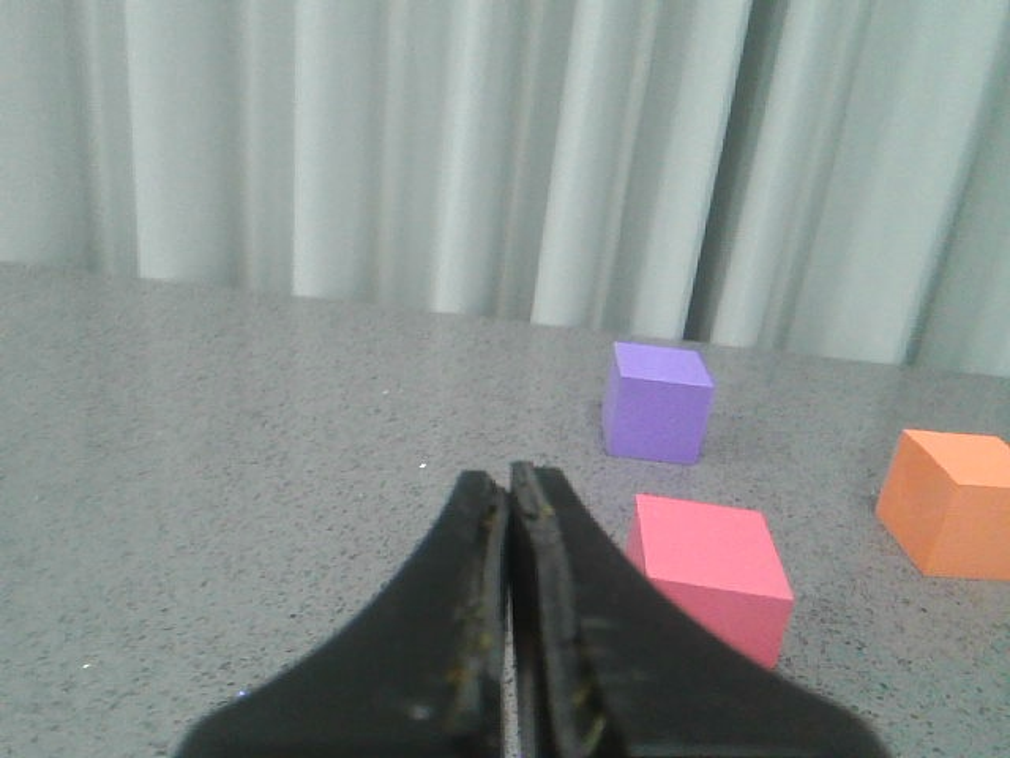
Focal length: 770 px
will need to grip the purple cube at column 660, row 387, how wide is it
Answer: It measures about 2.7 inches.
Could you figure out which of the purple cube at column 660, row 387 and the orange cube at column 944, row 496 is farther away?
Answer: The farther one is the purple cube.
